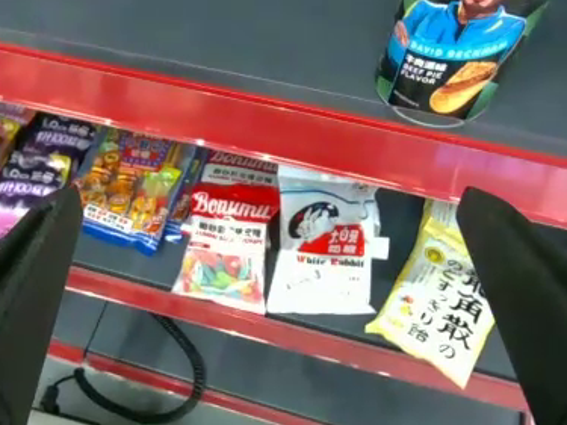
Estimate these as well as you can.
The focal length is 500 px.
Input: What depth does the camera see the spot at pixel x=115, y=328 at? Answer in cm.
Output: 104.5 centimetres
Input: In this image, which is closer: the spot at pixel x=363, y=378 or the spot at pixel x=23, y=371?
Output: the spot at pixel x=23, y=371
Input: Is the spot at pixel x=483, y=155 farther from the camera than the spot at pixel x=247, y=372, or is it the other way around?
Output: the spot at pixel x=247, y=372
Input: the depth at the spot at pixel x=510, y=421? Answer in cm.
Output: 101.7 centimetres
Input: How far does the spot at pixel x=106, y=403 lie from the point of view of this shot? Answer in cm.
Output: 104.4 centimetres
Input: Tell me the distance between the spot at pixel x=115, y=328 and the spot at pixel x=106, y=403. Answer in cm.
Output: 16.3 centimetres
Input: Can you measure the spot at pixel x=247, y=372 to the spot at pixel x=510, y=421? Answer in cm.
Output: 51.8 centimetres
